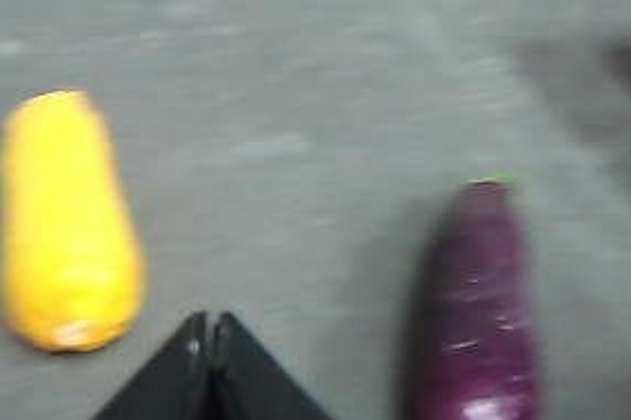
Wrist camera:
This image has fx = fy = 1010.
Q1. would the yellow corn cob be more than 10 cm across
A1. no

